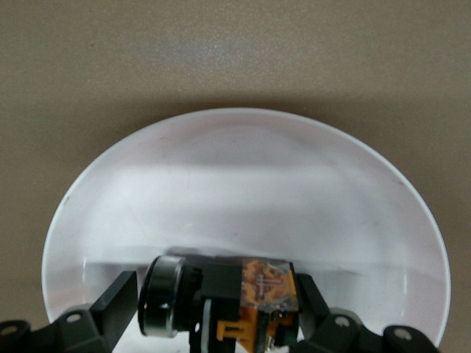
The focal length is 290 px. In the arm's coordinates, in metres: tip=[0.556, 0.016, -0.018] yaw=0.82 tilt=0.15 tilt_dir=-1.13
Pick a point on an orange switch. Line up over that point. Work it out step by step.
Orange switch: at (243, 295)
Going straight down, the gripper lands at: (218, 281)
Offset right in the picture ≈ 0.015 m
Offset up in the picture ≈ 0.024 m, ignoring height (the point only appears below the landing spot because of the viewpoint)
Picture right, in the arm's axes = (cos(yaw), sin(yaw)) = (cos(0.82), sin(0.82)) = (0.682, 0.731)
Picture up, in the arm's axes = (-sin(yaw), cos(yaw)) = (-0.731, 0.682)
Move = offset right × picture right + offset up × picture up = 0.015 × (0.682, 0.731) + 0.024 × (-0.731, 0.682) = (-0.007, 0.027) m
Goal = tip + move = (0.556, 0.016) + (-0.007, 0.027) = (0.549, 0.043) m
Distance to move = √((-0.007)² + 0.027²) = 0.028 m
Lined up to begin with (within 0.02 m)? 0.028 ≥ 0.02, so no
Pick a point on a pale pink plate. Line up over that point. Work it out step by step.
Pale pink plate: at (243, 169)
Going straight down, the gripper lands at: (218, 281)
Offset right in the picture ≈ 0.015 m
Offset up in the picture ≈ 0.070 m
Picture right, in the arm's axes = (cos(yaw), sin(yaw)) = (cos(0.82), sin(0.82)) = (0.682, 0.731)
Picture up, in the arm's axes = (-sin(yaw), cos(yaw)) = (-0.731, 0.682)
Move = offset right × picture right + offset up × picture up = 0.015 × (0.682, 0.731) + 0.070 × (-0.731, 0.682) = (-0.041, 0.059) m
Goal = tip + move = (0.556, 0.016) + (-0.041, 0.059) = (0.515, 0.075) m
Distance to move = √((-0.041)² + 0.059²) = 0.072 m
Lined up to begin with (within 0.02 m)? 0.072 ≥ 0.02, so no
